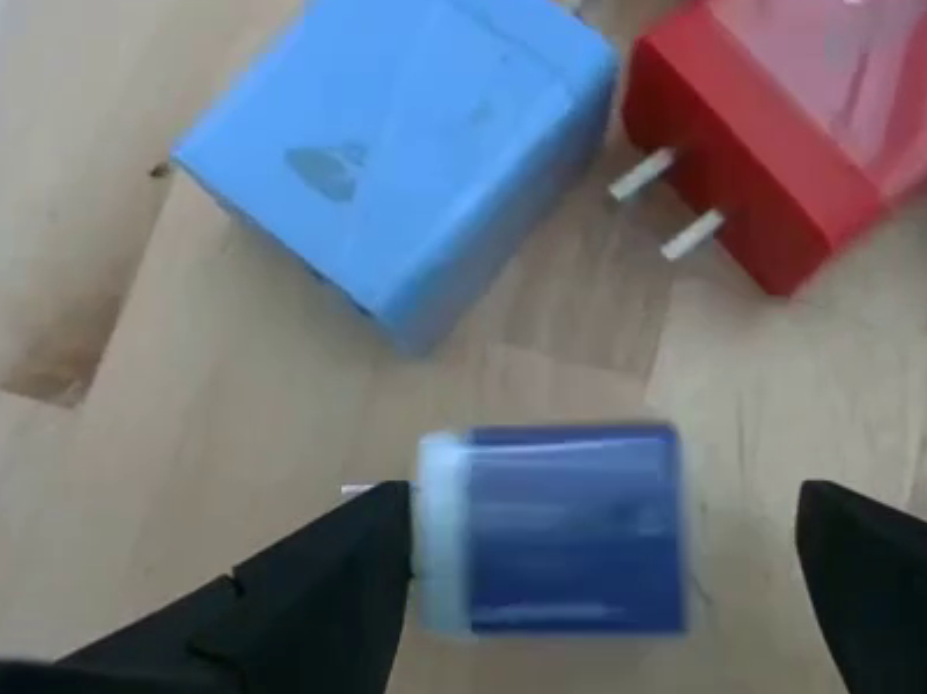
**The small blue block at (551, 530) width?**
34 millimetres

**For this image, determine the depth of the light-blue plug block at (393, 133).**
Around 106 millimetres.

